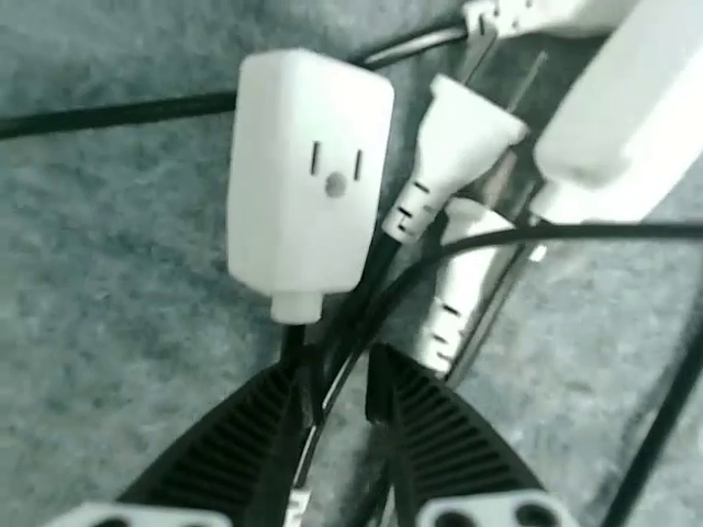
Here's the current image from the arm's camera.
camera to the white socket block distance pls approx. 4.0 inches
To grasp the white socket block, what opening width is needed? approx. 1.3 inches
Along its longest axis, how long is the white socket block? approx. 2.3 inches
